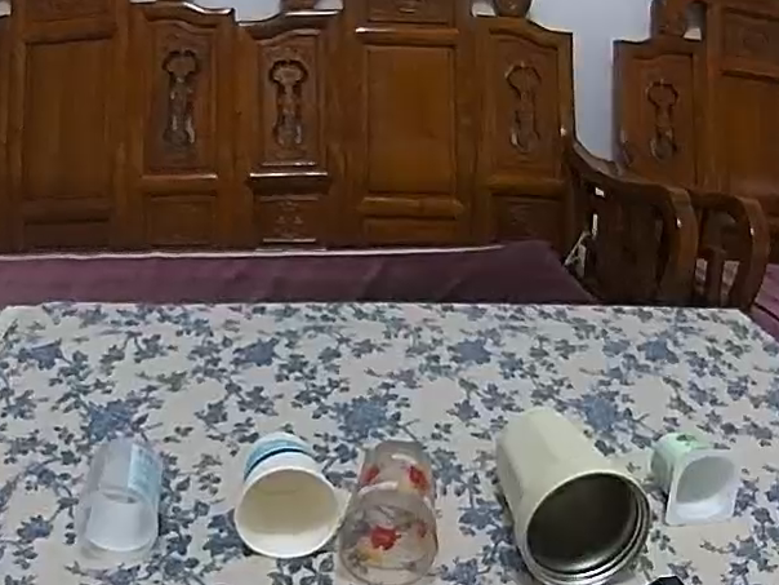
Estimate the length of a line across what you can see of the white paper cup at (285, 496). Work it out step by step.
True span ~ 7.1 cm
Endpoints: (240, 486), (340, 508)
Apparent span = sqrt((340 - 240)**2 + (508 - 486)**2) = 102 px
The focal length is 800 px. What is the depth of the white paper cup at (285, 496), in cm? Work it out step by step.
Depth = focal length * true span / apparent span = 800 * 7.1 / 102 = 55.7 cm
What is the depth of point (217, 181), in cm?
158.2
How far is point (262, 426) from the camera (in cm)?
71.3
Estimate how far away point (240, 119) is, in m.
1.57
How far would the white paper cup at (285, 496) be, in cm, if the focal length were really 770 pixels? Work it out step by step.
Depth = focal length * true span / apparent span = 770 * 7.1 / 102 = 53.6 cm
